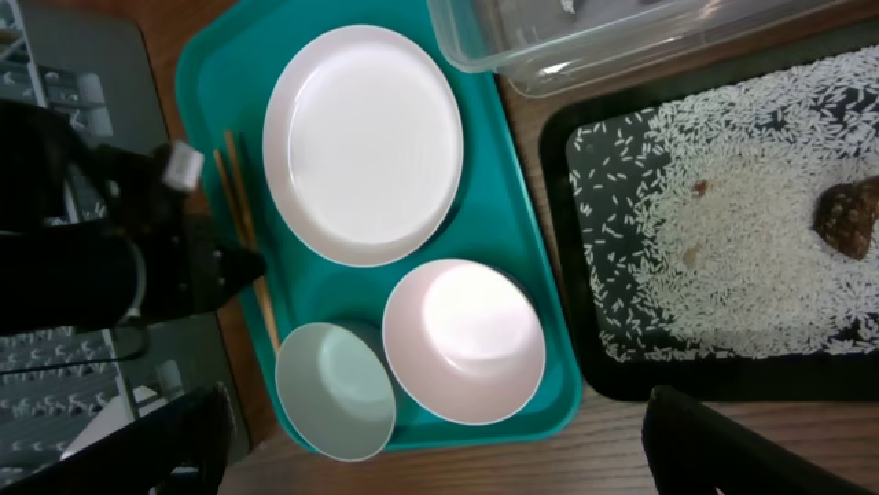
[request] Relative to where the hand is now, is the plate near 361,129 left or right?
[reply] Left.
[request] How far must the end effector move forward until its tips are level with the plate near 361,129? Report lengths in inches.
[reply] About 11.7 in.
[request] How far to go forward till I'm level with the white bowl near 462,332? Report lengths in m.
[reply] About 0.220 m.
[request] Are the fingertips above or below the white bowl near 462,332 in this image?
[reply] Below.
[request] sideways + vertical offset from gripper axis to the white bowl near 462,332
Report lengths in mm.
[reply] Right 20 mm, down 137 mm.
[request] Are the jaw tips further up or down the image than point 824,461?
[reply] Up.
